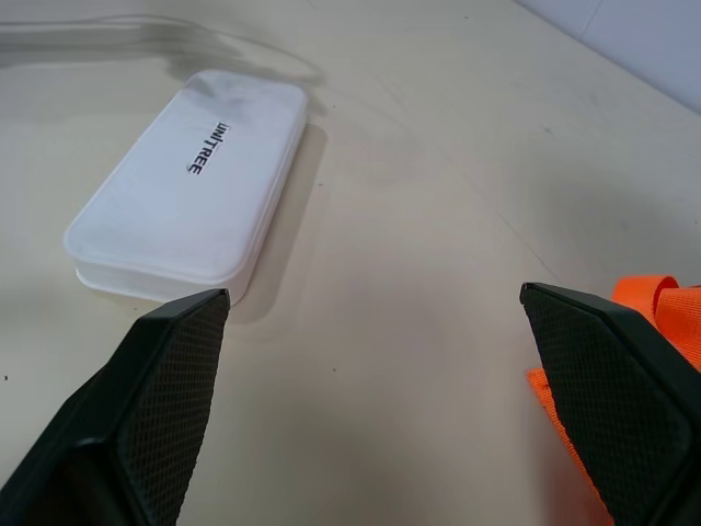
- the box seen at (198, 181) z-depth: 8.4 inches
- the spot at pixel (174, 510) distance from the box seen at (198, 181): 6.8 inches
- more distant: the spot at pixel (303, 228) or the spot at pixel (449, 181): the spot at pixel (449, 181)
- the spot at pixel (214, 141) observed depth: 9.2 inches
- the spot at pixel (104, 288) or the spot at pixel (619, 319) farther away: the spot at pixel (104, 288)
